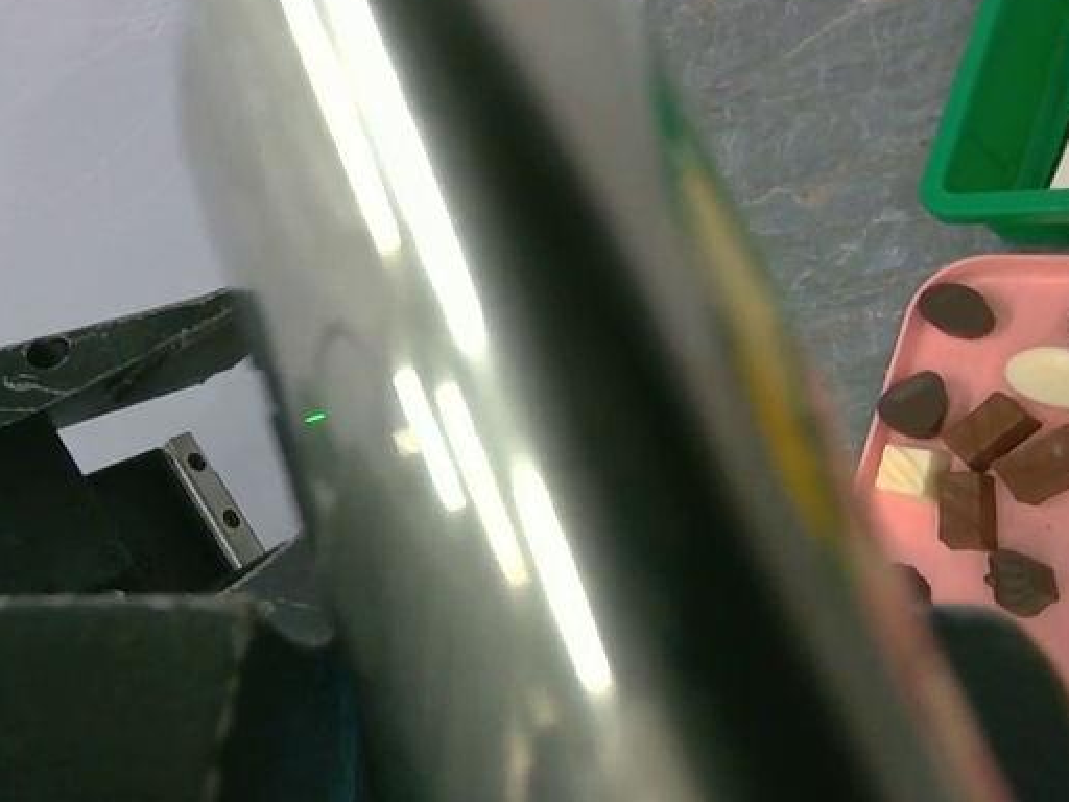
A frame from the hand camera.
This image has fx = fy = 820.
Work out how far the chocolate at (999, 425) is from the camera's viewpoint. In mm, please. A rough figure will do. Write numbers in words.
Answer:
Three hundred seventy millimetres.
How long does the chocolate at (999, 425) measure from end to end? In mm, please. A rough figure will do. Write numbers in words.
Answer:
Thirty-three millimetres.
